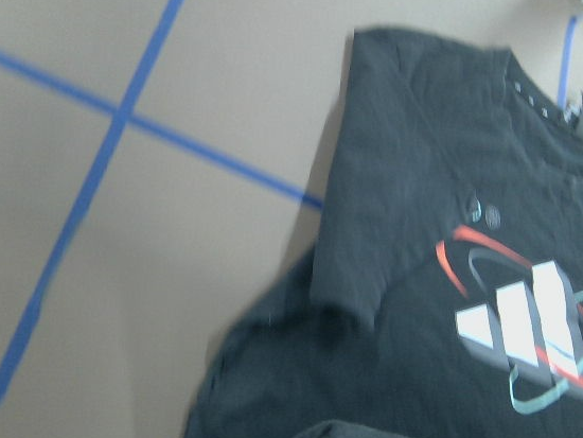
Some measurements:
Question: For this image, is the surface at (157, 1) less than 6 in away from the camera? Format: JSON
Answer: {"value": false}

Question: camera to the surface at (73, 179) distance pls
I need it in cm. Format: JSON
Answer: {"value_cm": 33.4}

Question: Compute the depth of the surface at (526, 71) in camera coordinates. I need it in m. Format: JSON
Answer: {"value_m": 0.532}

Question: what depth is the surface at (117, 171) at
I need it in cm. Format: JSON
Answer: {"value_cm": 34.6}

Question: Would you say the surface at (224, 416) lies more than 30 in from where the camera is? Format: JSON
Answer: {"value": false}

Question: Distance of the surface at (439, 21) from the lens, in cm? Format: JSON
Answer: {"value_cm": 50.0}

